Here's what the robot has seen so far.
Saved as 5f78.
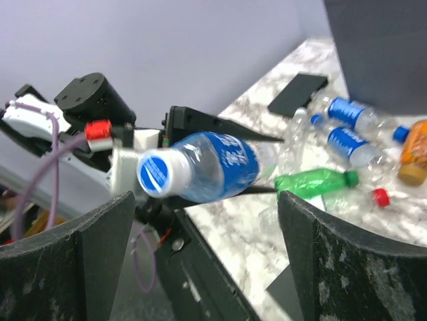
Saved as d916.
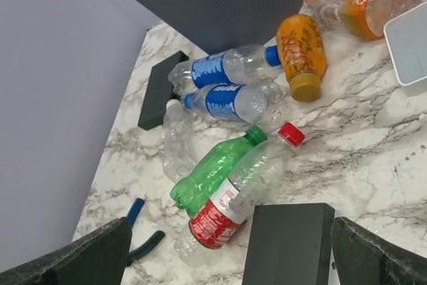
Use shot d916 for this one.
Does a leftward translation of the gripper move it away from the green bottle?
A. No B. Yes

A

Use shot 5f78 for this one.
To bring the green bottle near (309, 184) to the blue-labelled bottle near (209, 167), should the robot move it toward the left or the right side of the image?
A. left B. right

A

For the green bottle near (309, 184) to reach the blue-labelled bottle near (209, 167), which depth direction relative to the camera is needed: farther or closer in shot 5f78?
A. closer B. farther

A

